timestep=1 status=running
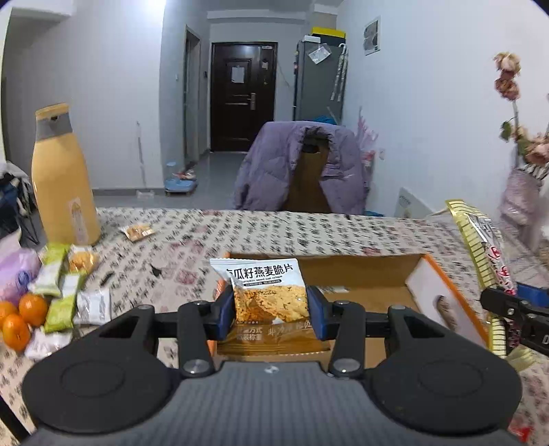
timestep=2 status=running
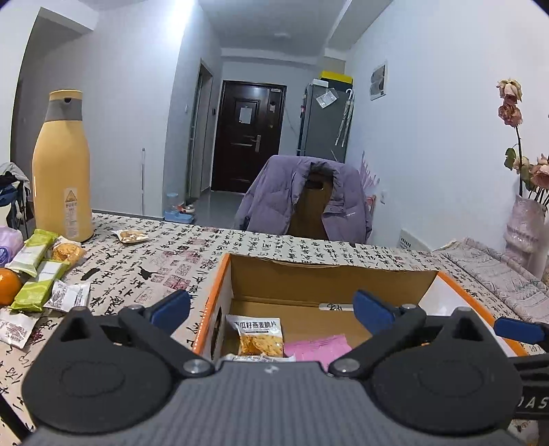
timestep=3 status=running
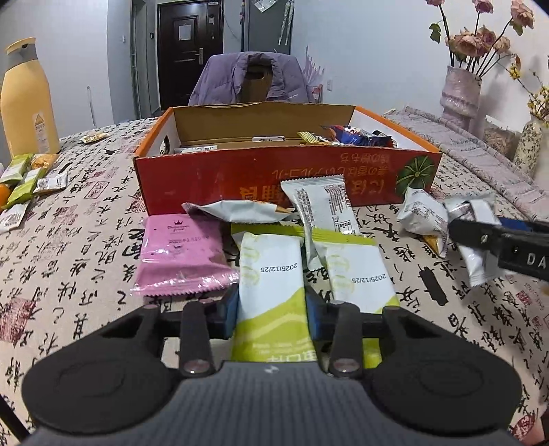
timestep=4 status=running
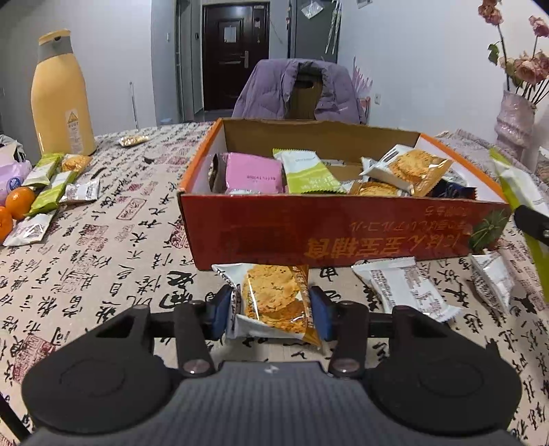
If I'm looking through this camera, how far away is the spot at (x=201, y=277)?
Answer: The picture puts the spot at (x=201, y=277) at a depth of 0.6 feet.
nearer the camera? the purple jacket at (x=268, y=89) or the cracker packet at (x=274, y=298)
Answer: From the camera's viewpoint, the closer of the purple jacket at (x=268, y=89) and the cracker packet at (x=274, y=298) is the cracker packet.
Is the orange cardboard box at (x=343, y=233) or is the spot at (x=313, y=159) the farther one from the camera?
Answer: Seen from the camera, of the orange cardboard box at (x=343, y=233) and the spot at (x=313, y=159) the further one is the spot at (x=313, y=159).
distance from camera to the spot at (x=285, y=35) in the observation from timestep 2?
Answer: The spot at (x=285, y=35) in the observation from timestep 2 has a depth from the camera of 9.7 feet.
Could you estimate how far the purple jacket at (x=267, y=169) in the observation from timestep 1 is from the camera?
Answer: The purple jacket at (x=267, y=169) in the observation from timestep 1 has a depth from the camera of 3.6 feet.
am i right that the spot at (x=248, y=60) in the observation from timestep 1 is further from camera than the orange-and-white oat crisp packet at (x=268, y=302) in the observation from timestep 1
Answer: yes
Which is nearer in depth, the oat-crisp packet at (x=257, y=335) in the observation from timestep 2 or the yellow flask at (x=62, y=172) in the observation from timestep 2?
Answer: Weighing the oat-crisp packet at (x=257, y=335) in the observation from timestep 2 against the yellow flask at (x=62, y=172) in the observation from timestep 2 for camera distance, the nearer is the oat-crisp packet.
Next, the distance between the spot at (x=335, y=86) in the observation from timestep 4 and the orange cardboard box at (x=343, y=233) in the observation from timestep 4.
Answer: The Euclidean distance from the spot at (x=335, y=86) in the observation from timestep 4 to the orange cardboard box at (x=343, y=233) in the observation from timestep 4 measures 3.5 feet.
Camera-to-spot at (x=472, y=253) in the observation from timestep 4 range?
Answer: From the lens, the spot at (x=472, y=253) in the observation from timestep 4 is about 0.7 feet away.
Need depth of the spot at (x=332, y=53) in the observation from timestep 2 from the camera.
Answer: Seen from the camera, the spot at (x=332, y=53) in the observation from timestep 2 lies at a depth of 9.7 feet.
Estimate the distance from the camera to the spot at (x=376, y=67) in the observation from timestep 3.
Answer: The camera is separated from the spot at (x=376, y=67) in the observation from timestep 3 by 3.7 feet.
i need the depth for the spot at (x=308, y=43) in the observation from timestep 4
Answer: The spot at (x=308, y=43) in the observation from timestep 4 lies at roughly 7.6 feet from the camera.
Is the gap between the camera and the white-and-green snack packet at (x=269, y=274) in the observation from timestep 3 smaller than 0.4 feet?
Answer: no
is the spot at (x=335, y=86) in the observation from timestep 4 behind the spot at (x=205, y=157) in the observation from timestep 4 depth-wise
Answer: yes
